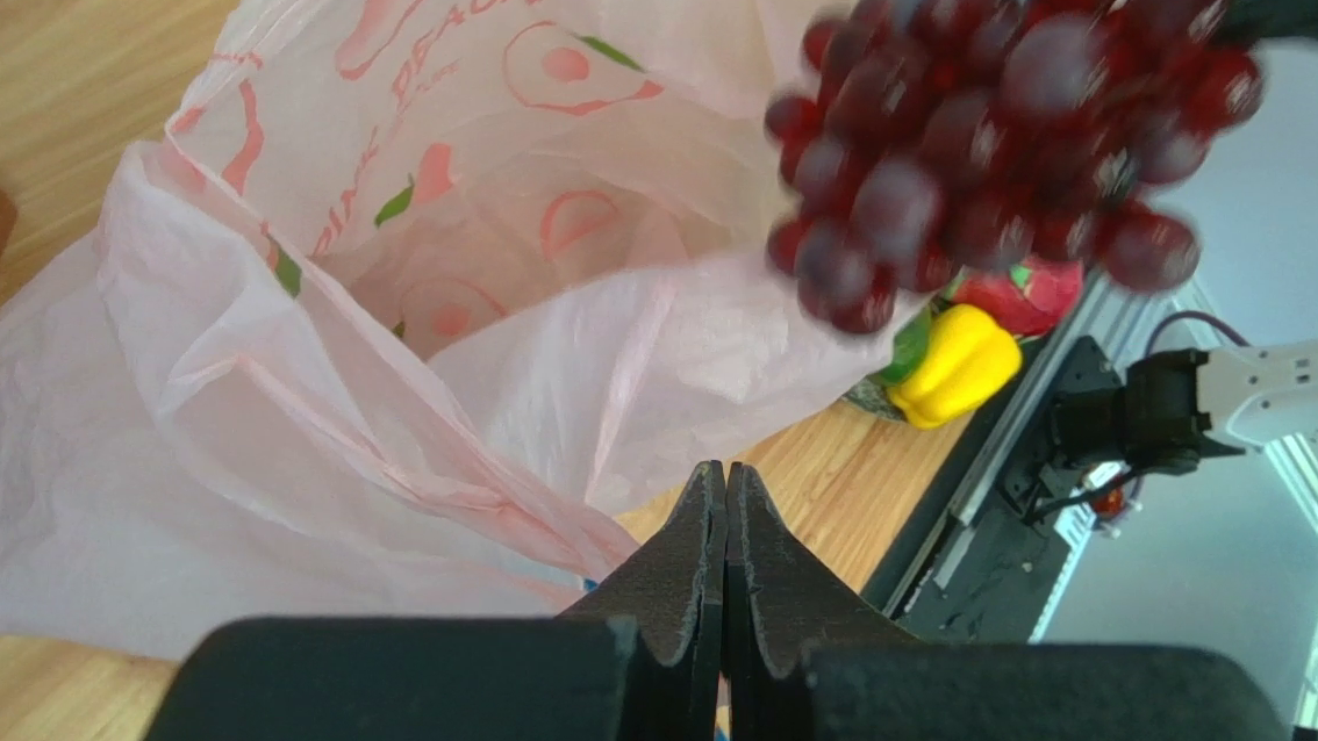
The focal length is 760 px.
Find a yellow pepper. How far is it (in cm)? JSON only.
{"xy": [971, 362], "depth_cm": 50.6}
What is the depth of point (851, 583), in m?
0.526
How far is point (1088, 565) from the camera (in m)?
0.655
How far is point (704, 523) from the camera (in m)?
0.109
